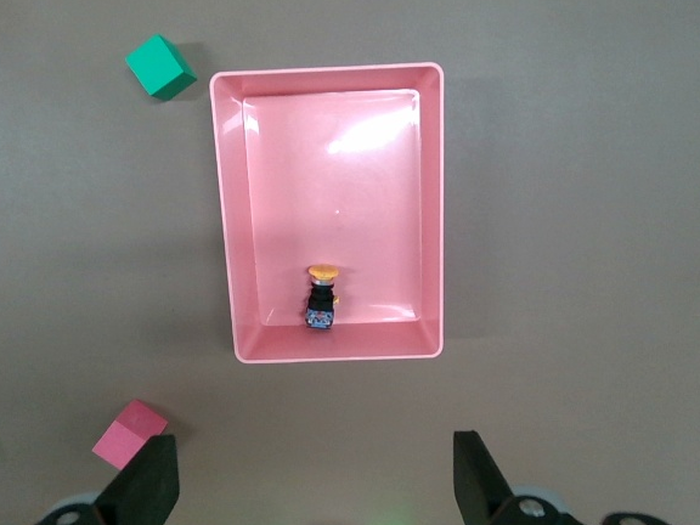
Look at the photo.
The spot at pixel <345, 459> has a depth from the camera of 68 centimeters.
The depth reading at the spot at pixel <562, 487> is 69 centimeters.
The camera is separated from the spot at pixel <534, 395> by 66 centimeters.
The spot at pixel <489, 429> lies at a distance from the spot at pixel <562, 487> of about 15 centimeters.
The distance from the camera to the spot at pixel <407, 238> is 61 centimeters.
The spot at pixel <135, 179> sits 60 centimeters from the camera.
